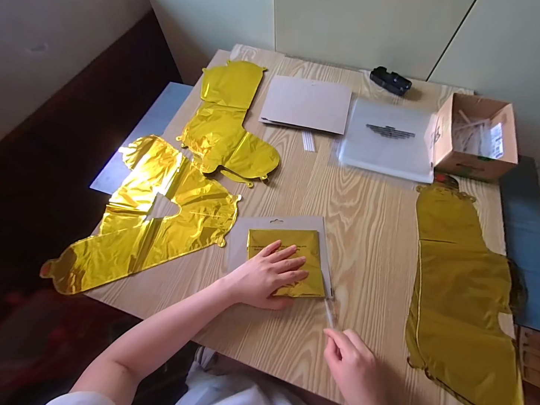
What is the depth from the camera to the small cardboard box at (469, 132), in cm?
53.1
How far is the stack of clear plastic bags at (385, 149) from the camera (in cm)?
57.8
